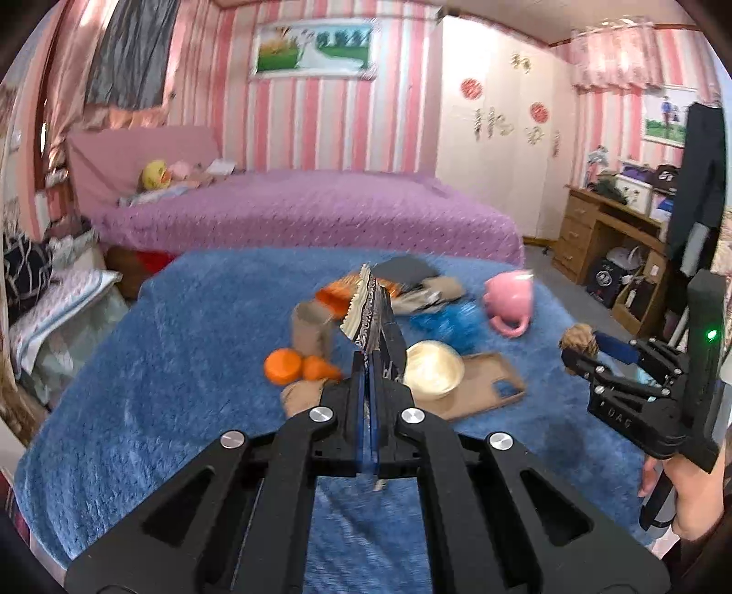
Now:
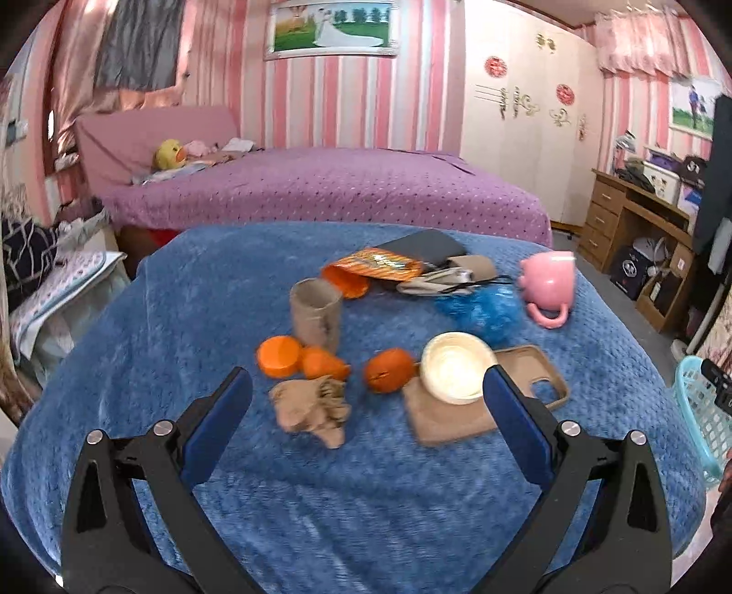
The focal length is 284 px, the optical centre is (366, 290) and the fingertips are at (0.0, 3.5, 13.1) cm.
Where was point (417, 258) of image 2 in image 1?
[395, 281]
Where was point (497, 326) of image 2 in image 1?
[464, 337]
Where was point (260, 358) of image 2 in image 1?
[267, 368]
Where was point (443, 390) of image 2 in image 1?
[419, 388]
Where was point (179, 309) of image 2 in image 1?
[189, 327]
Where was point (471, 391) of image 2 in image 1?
[443, 387]
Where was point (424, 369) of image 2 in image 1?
[404, 372]
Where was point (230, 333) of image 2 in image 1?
[239, 348]
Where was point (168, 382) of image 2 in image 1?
[187, 392]
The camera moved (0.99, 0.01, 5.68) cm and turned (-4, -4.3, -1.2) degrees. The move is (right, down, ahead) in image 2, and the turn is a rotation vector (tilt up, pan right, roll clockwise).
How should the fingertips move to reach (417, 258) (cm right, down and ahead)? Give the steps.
In image 1: (395, 281)
Lens distortion: small
Corrected for the turn = (395, 281) rotated by (4, 4.3, 1.2) degrees = (417, 262)
Shift in y = 262 - 258 = 4 px, too small to triangulate
Depth ≈ 36.5 cm
Right of the camera ≈ 6.8 cm
Down from the camera ≈ -4.2 cm
From the fingertips = (right, down, depth) - fingertips = (6.8, -4.2, 36.5) - (0.0, 3.5, 13.1) = (6.8, -7.7, 23.4) cm
Would the fingertips close on that exact spot? no
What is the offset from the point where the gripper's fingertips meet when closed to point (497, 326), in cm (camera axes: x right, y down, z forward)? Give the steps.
In image 1: (464, 337)
Lens distortion: too large to triangulate
Depth ≈ 23.1 cm
Right of the camera ≈ 11.7 cm
Down from the camera ≈ 3.2 cm
From the fingertips = (right, down, depth) - fingertips = (11.7, 3.2, 23.1) - (0.0, 3.5, 13.1) = (11.7, -0.3, 10.0) cm
Would the fingertips close on that exact spot? no
